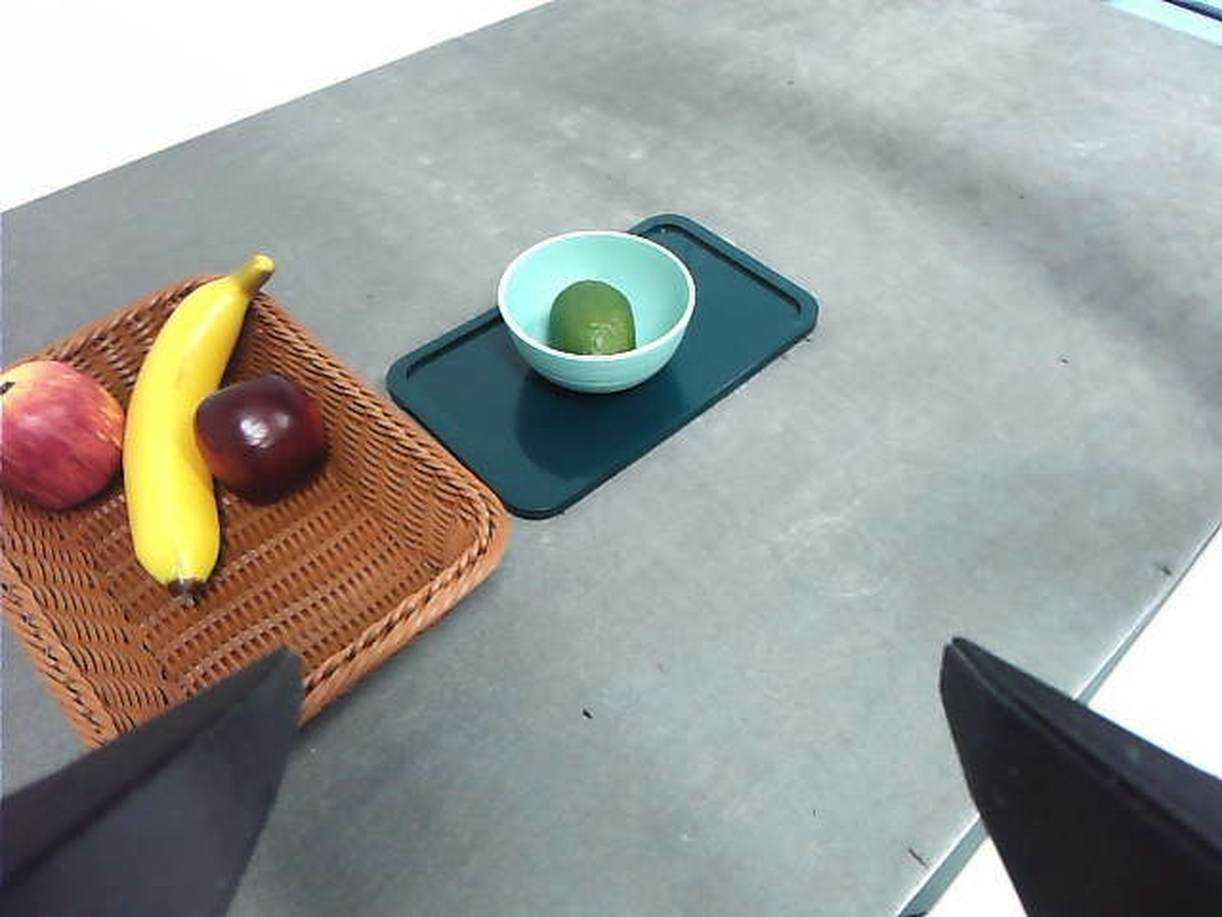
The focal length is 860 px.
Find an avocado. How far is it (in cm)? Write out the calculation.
Location: (594, 318)
Opposite edges: (550, 318), (632, 318)
Size in pixels = 632 - 550 = 82 px
Real size ≈ 5.0 cm
Depth = focal length * real size / size in pixels = 860 * 5.0 / 82 = 52.4 cm
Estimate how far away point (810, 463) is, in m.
0.512
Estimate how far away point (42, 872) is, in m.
0.075
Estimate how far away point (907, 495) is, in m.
0.497
